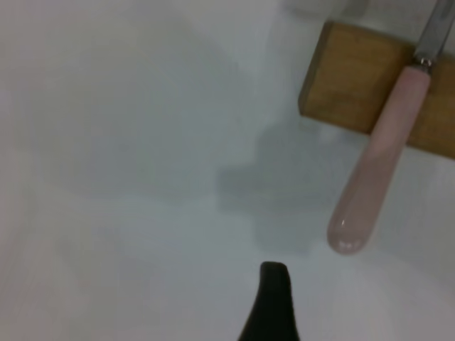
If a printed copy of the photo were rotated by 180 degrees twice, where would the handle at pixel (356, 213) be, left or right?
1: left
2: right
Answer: 2
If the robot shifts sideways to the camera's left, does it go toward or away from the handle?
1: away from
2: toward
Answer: 1
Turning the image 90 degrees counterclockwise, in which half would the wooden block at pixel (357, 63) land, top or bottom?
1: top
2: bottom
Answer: 1
